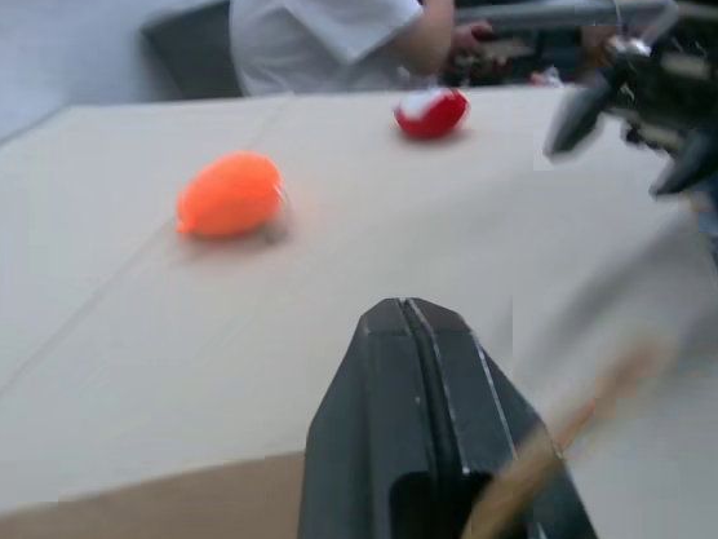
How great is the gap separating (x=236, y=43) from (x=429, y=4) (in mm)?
358

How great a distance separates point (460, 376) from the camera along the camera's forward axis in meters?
0.068

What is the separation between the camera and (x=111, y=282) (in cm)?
38.8

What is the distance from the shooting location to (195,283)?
14.57 inches

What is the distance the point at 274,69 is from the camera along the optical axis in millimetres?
952

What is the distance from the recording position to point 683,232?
0.340 meters

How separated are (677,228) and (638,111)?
0.327 feet

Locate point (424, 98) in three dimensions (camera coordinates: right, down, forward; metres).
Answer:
(0.066, -0.175, 0.525)

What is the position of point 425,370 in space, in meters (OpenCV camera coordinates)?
(0.009, 0.013, 0.068)

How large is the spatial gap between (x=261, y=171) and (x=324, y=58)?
61.8 cm

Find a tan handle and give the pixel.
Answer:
(555, 436)

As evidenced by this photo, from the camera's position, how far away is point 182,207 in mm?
402

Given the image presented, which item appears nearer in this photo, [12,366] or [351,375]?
[351,375]

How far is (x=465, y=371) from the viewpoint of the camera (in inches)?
2.71

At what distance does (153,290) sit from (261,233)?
9.6 cm

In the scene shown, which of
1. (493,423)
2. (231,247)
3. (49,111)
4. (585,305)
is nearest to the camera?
(493,423)

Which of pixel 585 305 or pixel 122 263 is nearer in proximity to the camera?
pixel 585 305

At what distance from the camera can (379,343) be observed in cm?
7.2
